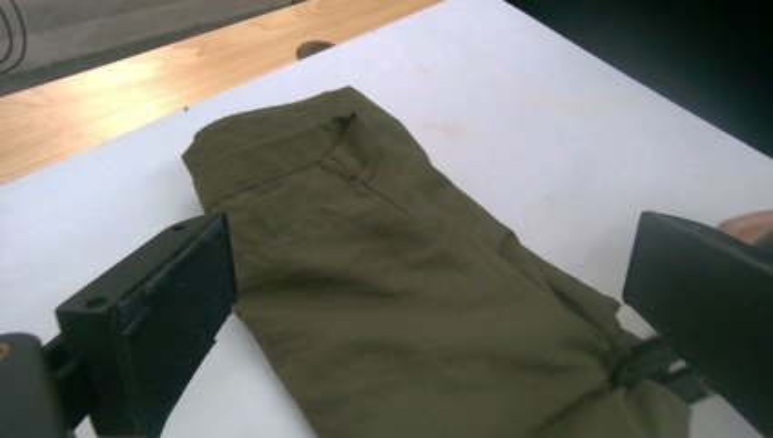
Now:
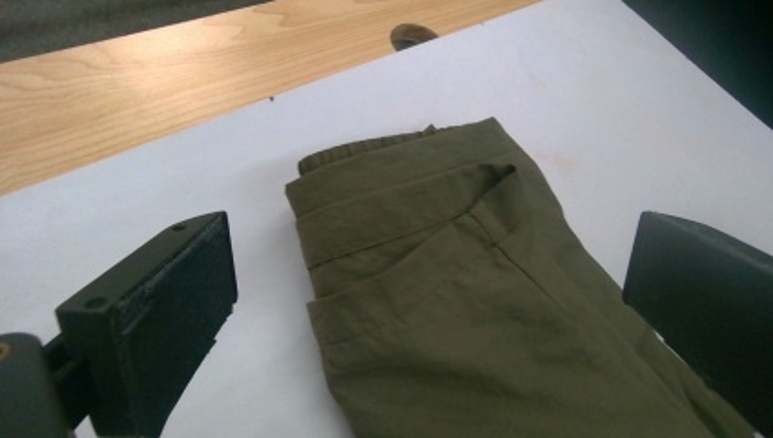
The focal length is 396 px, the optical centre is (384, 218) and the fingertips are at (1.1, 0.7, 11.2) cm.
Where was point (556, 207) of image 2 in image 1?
[420, 152]
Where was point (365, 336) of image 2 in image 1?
[248, 255]
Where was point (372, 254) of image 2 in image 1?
[249, 193]
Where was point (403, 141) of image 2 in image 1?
[270, 109]
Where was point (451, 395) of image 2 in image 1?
[329, 297]
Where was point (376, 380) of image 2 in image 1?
[265, 293]
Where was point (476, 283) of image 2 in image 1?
[341, 208]
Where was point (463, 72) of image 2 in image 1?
[357, 70]
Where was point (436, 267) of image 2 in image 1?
[304, 198]
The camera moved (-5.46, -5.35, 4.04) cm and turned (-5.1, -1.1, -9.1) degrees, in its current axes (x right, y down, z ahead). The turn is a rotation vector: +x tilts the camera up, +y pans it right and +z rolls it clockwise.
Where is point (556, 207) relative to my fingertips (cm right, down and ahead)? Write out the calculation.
Match in image 1: (420, 152)
Lens distortion: small
With the camera's turn undone = (420, 152) rotated by (5.1, 1.1, 9.1) degrees = (441, 122)
Disparity in x = 441 - 556 = -115 px
Pixels from centre = 441 - 384 = 57 px
Depth = (focal length * move right - pixels from centre * move ahead) / disparity = (396 * (-5.46) - 57 * 4.04) / (-115) = (-2162.16 - 230.28) / (-115) = -2392.44 / (-115) = 20.8 cm
Right of the camera = (x - centre x) * depth / focal length = (556 - 384) * 20.8 / 396 = 9.0 cm
Down from the camera = (y - centre y) * depth / focal length = (207 - 218) * 20.8 / 396 = -0.6 cm
From the fingertips = (right, down, depth) - fingertips = (9.0, -0.6, 20.8) - (1.1, 0.7, 11.2) = (7.9, -1.3, 9.6) cm
Would the fingertips close on that exact spot? no
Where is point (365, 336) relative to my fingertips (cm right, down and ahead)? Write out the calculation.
Match in image 1: (248, 255)
Lens distortion: small
With the camera's turn undone = (248, 255) rotated by (5.1, 1.1, 9.1) degrees = (255, 199)
Disparity in y = 199 - 336 = -137 px
Pixels from centre = 199 - 218 = -19 px
Depth = (focal length * move down - pixels from centre * move ahead) / disparity = (396 * (-5.35) - (-19) * 4.04) / (-137) = (-2118.6 - (-76.76)) / (-137) = -2041.84 / (-137) = 14.9 cm
Right of the camera = (x - centre x) * depth / focal length = (365 - 384) * 14.9 / 396 = -0.7 cm
Down from the camera = (y - centre y) * depth / focal length = (336 - 218) * 14.9 / 396 = 4.4 cm
From the fingertips = (right, down, depth) - fingertips = (-0.7, 4.4, 14.9) - (1.1, 0.7, 11.2) = (-1.8, 3.7, 3.7) cm
Would the fingertips close on that exact spot? no
